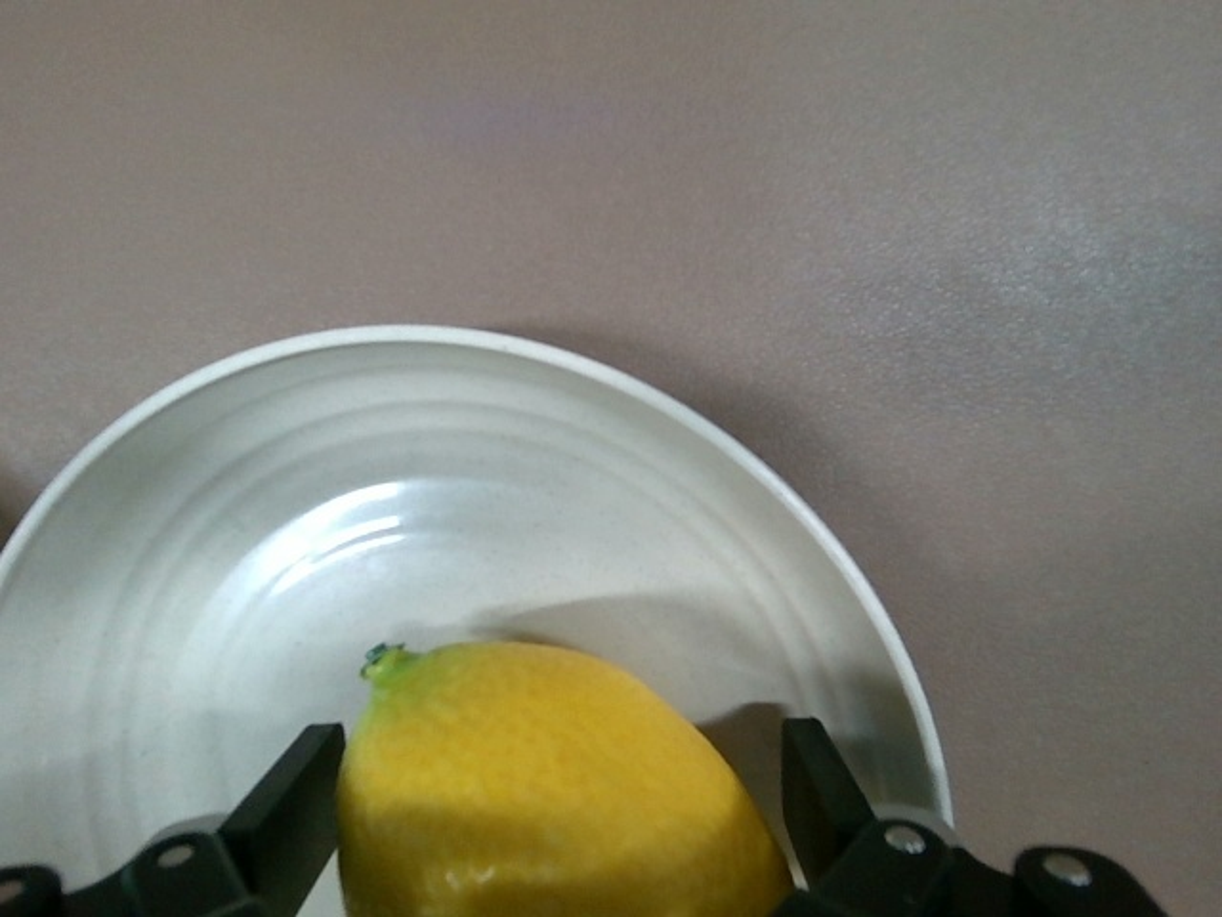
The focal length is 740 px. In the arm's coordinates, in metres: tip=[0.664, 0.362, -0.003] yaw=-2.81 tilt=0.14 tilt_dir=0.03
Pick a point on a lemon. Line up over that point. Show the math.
Lemon: pixel (554, 812)
Where the gripper would land: (566, 730)
Gap right in the image ≈ 0.009 m
Gap up in the image ≈ 0.014 m, ignoring height (the point only appears below the landing spot because of the viewpoint)
Image right, in the arm's axes = (cos(yaw), sin(yaw)) = (cos(-2.81), sin(-2.81)) = (-0.946, -0.326)
Image up, in the arm's axes = (-sin(yaw), cos(yaw)) = (0.326, -0.946)
Move = gap right × image right + gap up × image up = 0.009 × (-0.946, -0.326) + 0.014 × (0.326, -0.946) = (-0.004, -0.016) m
Target = tip + move = (0.664, 0.362) + (-0.004, -0.016) = (0.660, 0.346) m
Length of the move = √((-0.004)² + (-0.016)²) = 0.016 m
Already lined up (within 0.02 m)? 0.016 < 0.02, so yes
